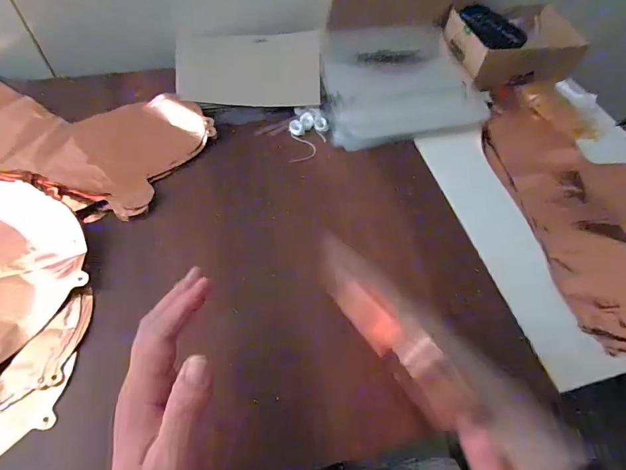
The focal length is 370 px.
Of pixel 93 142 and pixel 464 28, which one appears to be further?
pixel 464 28

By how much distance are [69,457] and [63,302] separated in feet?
0.448

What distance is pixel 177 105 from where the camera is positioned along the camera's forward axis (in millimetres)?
514

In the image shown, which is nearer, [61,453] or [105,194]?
[61,453]

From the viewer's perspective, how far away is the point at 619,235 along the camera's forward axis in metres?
0.503

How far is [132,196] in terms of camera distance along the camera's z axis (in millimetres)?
433

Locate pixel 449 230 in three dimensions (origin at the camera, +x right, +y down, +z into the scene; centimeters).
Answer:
(16.4, -0.6, 44.8)

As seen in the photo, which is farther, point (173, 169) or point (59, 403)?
point (173, 169)

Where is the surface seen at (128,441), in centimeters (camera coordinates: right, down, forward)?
(-10.2, 11.4, 20.6)

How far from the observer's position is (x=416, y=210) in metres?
0.457

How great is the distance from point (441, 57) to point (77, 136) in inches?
21.44

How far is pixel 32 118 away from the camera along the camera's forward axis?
49.8 cm

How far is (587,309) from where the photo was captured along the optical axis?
526 mm

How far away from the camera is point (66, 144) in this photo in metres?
0.482

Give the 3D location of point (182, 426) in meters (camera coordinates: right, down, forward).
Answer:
(-0.070, 0.103, 0.202)

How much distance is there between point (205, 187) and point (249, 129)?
4.26 inches

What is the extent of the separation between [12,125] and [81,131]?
8.3cm

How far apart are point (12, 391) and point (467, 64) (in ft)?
2.248

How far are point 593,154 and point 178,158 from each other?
58.8cm

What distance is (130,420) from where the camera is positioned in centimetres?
20.7

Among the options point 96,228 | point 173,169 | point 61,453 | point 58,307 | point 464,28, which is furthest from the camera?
point 464,28

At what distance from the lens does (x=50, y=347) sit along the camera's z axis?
0.342 meters

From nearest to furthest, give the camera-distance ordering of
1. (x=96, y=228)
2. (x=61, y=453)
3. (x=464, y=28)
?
(x=61, y=453) < (x=96, y=228) < (x=464, y=28)
